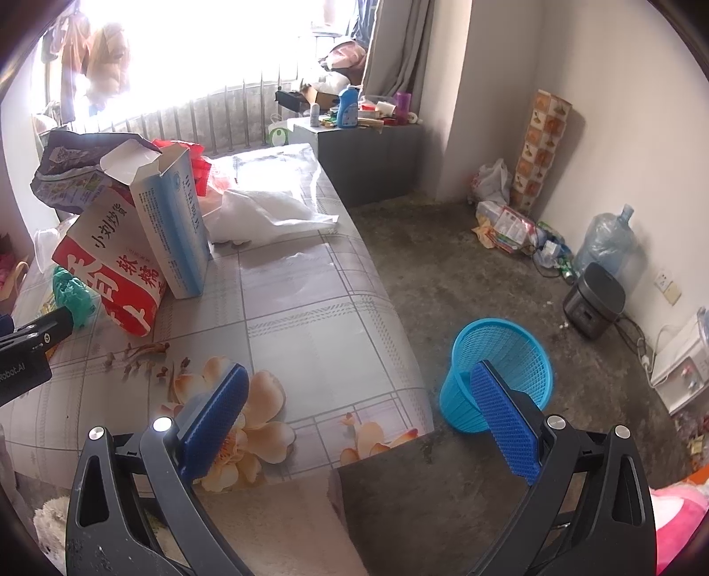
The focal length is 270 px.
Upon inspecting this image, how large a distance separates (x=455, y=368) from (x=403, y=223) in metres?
0.860

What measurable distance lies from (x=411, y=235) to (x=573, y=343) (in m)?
0.823

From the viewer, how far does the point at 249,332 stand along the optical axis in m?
0.215

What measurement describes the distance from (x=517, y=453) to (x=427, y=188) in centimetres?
150.1

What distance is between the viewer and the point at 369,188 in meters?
1.253

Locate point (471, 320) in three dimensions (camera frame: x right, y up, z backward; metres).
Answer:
(0.363, -0.095, -0.853)

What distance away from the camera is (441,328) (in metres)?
0.821

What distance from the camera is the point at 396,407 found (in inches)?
7.22

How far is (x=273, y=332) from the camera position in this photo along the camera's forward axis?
217 millimetres

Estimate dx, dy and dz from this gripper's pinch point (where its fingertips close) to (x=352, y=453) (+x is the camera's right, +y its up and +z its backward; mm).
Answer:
(-8, -71, -28)

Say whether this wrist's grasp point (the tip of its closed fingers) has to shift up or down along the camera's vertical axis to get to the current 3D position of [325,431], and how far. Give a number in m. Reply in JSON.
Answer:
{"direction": "down", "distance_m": 0.058}

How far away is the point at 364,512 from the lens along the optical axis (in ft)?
1.511

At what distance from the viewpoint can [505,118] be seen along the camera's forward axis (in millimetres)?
1120

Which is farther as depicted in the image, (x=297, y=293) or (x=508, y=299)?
(x=508, y=299)

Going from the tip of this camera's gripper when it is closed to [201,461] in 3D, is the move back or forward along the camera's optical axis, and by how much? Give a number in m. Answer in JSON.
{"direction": "back", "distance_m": 0.069}

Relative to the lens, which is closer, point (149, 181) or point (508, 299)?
point (149, 181)

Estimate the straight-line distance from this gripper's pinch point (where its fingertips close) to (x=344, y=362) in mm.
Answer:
79

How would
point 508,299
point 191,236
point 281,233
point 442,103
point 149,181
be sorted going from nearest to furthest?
point 149,181 → point 191,236 → point 281,233 → point 508,299 → point 442,103

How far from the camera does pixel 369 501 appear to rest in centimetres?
48.0

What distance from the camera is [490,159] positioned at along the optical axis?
1.290 m

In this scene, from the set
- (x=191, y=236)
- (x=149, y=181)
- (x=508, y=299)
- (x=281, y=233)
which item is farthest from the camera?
(x=508, y=299)

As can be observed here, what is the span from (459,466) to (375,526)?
0.248 m

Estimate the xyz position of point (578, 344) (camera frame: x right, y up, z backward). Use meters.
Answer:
(0.846, -0.207, -0.800)

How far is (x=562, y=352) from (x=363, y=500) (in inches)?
32.20

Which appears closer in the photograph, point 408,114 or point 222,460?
point 222,460

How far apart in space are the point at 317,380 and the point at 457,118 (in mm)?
1349

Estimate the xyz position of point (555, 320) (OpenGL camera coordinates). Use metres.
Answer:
(0.762, -0.113, -0.877)
